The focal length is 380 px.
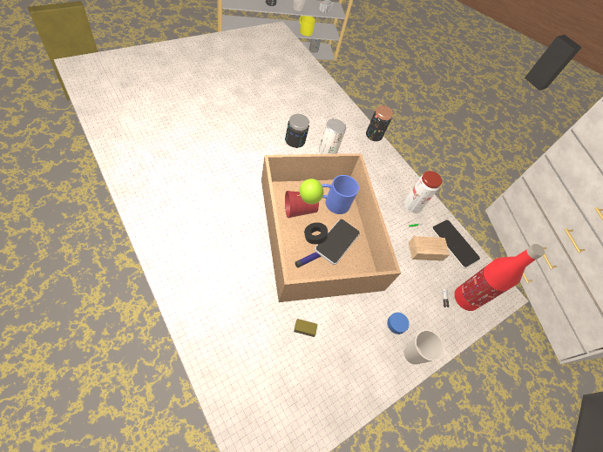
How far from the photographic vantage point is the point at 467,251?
1.167m

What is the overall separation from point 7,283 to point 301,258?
121.7 centimetres

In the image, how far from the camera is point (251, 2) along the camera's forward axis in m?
2.253

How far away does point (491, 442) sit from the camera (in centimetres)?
147.3

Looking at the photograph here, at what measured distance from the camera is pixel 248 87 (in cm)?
140.1

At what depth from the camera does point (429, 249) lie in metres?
1.107

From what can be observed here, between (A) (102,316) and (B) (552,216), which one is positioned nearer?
(A) (102,316)

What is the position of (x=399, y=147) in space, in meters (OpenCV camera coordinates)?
(0.589, -0.471, 2.245)

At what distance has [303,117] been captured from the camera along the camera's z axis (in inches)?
48.27

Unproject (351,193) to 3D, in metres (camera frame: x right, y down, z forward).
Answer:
(0.156, -0.100, 1.164)

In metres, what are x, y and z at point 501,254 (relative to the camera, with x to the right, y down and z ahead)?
(1.039, 0.148, 1.955)

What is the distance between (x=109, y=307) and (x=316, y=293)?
3.124 ft

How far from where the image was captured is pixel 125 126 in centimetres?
120.6

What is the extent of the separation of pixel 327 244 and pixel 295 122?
41.9 cm

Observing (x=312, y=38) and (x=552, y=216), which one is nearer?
(x=552, y=216)

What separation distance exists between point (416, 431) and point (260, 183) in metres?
1.107

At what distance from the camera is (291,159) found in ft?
3.639

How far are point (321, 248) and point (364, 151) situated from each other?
45.8cm

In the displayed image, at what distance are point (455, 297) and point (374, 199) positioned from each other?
36.3cm

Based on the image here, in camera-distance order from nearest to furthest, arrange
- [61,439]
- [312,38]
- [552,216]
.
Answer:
[61,439]
[552,216]
[312,38]

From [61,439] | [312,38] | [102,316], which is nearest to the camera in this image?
[61,439]

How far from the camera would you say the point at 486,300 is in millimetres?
1001
